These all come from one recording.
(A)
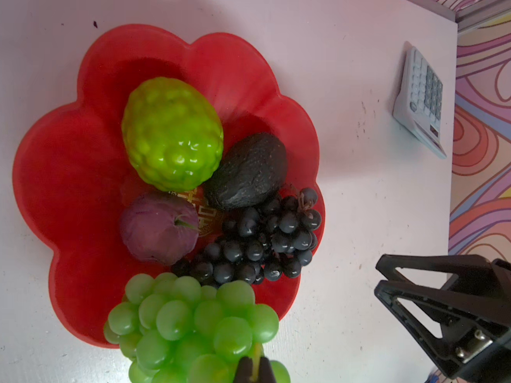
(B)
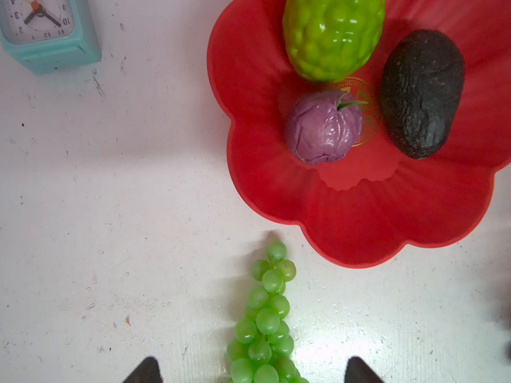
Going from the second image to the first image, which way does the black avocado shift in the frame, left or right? left
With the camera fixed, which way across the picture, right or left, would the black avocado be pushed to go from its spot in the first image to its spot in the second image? right
